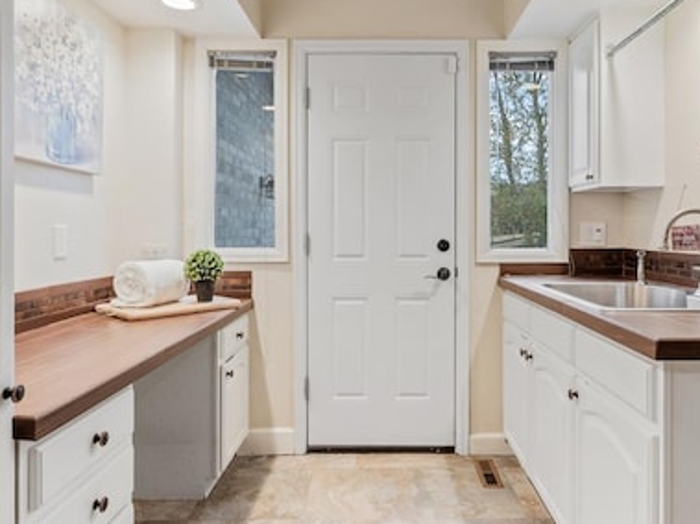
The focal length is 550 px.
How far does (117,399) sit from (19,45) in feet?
3.95

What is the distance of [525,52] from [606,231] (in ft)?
3.34

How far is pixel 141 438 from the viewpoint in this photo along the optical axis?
2.46m

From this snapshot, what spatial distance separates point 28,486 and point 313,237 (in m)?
1.88

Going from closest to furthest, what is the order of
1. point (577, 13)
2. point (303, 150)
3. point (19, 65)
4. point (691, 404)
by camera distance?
point (691, 404)
point (19, 65)
point (577, 13)
point (303, 150)

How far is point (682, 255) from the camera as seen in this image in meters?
2.17

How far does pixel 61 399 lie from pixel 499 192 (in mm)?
2243

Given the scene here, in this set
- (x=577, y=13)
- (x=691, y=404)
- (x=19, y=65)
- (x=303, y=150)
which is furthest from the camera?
(x=303, y=150)

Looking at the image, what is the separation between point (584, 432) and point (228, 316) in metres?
1.42

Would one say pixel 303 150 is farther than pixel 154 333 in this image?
Yes

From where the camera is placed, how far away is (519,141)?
2822 mm

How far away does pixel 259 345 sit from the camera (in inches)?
115

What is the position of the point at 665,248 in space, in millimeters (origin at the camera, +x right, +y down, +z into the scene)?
(1265, -57, 2136)

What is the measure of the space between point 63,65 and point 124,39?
0.68m

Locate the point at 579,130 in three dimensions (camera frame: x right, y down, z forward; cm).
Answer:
(112, -64, 260)

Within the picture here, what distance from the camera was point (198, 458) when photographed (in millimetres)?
2425

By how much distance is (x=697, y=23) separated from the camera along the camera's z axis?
2.04m

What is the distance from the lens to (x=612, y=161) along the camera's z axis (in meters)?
2.35

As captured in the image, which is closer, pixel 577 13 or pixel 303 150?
pixel 577 13

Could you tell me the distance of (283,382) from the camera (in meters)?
2.93

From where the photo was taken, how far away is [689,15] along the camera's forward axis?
209 centimetres

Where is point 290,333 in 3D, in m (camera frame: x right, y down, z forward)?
(-0.29, 0.36, 2.90)

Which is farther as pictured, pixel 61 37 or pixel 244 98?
pixel 244 98
